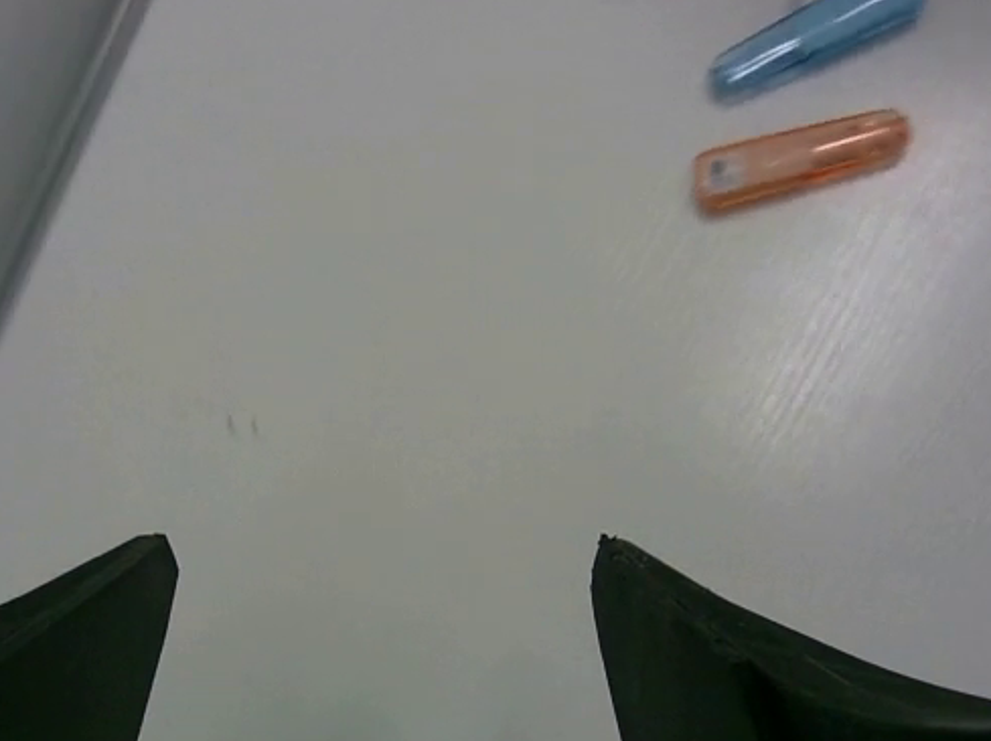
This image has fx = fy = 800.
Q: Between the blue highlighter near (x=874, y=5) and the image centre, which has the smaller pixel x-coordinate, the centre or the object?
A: the centre
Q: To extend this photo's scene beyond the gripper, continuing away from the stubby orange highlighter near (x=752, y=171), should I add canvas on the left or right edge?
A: left
